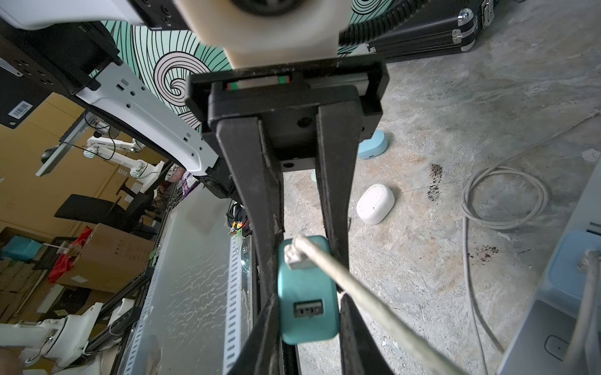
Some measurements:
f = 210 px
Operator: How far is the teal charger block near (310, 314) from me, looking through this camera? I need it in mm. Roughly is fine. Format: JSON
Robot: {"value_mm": 83}
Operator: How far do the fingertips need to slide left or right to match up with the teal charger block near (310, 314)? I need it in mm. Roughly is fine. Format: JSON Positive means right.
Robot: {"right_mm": 1}
